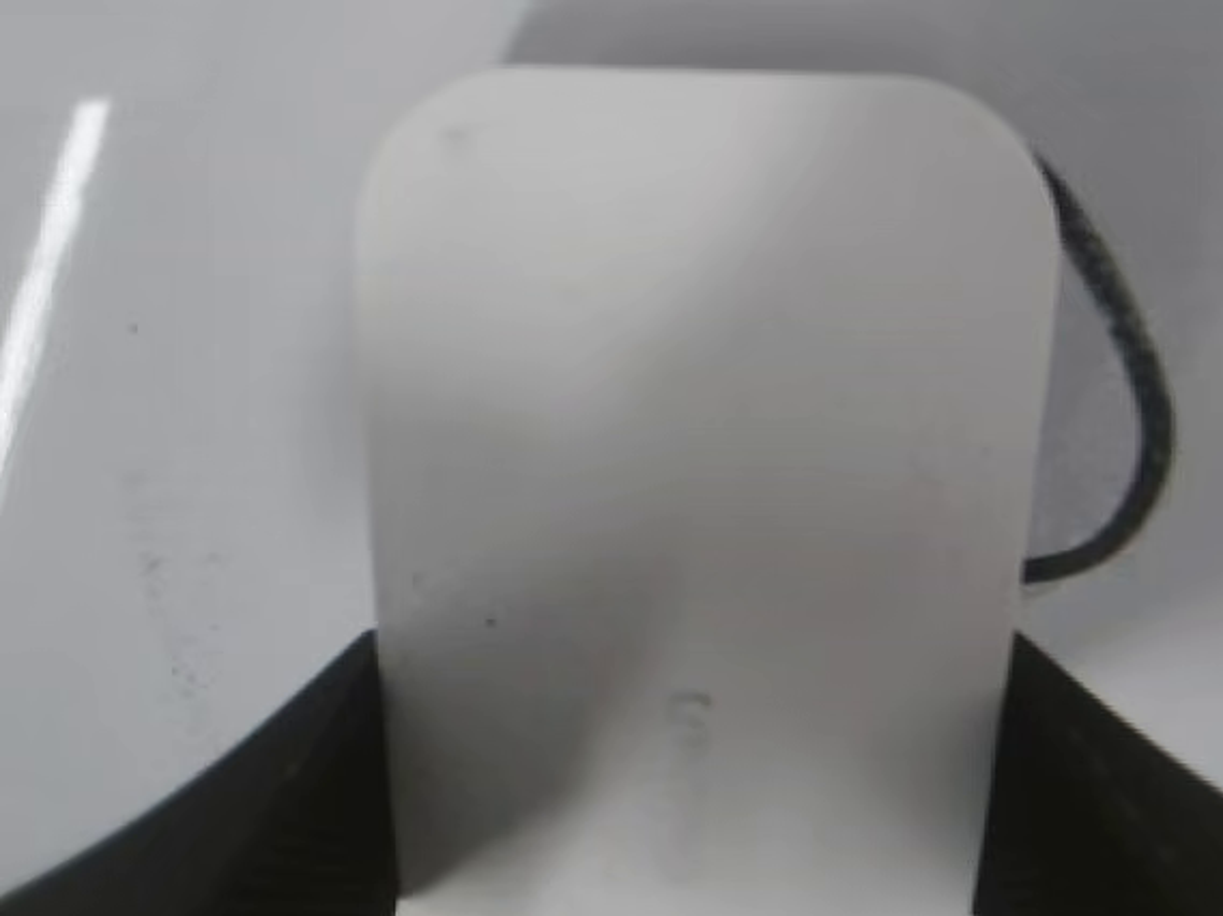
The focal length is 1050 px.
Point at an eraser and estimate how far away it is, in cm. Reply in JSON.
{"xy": [688, 431], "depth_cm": 9.4}
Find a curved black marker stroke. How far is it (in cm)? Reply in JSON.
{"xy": [1157, 416], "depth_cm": 13.2}
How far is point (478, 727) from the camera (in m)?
0.102
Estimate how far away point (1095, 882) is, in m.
0.085
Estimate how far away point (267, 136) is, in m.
0.134
